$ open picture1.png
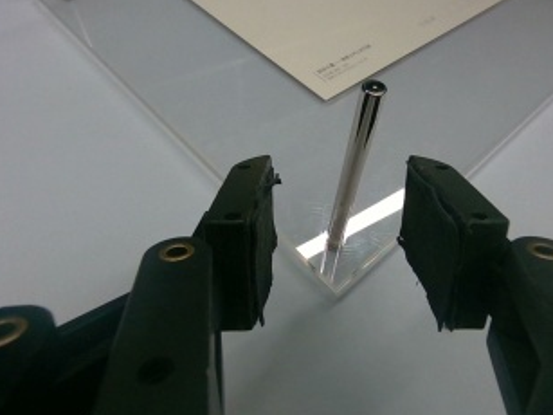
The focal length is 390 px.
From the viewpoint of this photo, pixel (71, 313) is 0.127m away.
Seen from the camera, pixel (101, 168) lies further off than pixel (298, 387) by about 0.050m.
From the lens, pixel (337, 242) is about 0.141m away.
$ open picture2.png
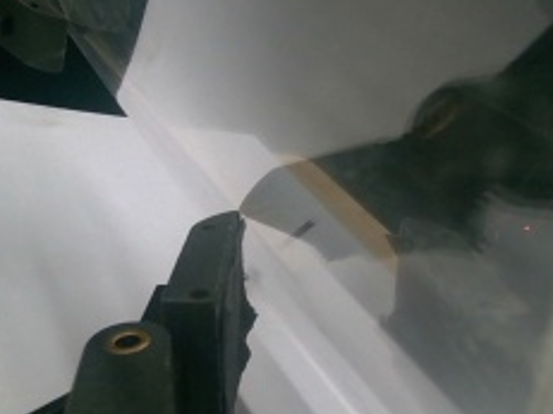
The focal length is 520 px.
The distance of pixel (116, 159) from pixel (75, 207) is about 0.102m.
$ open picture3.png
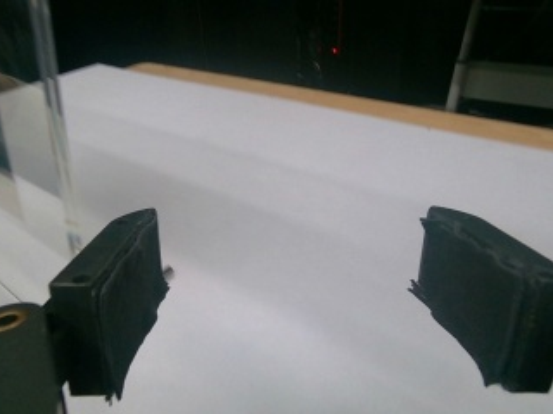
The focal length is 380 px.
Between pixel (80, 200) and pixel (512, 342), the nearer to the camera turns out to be pixel (512, 342).
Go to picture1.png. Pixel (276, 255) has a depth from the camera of 0.139m.
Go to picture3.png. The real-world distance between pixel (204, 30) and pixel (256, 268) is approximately 1.509m.
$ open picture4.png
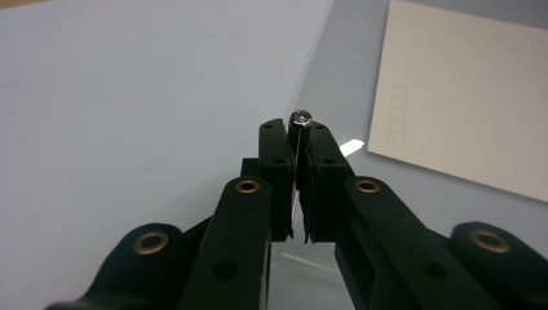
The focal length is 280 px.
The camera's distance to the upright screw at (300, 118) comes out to 0.094m.
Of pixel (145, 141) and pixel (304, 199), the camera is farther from pixel (145, 141).
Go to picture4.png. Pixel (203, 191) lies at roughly 0.137m from the camera.
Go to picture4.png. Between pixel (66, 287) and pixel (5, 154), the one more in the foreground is pixel (66, 287).
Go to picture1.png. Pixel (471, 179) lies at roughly 0.159m from the camera.
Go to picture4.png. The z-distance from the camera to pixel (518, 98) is 0.189m.
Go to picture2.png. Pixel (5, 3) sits 0.193m from the camera.
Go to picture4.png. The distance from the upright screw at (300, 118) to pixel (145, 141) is 0.099m.
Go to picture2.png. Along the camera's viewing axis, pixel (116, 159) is 0.489m out.
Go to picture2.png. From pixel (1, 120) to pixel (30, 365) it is 0.289m.
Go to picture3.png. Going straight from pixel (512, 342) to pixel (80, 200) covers 0.319m.
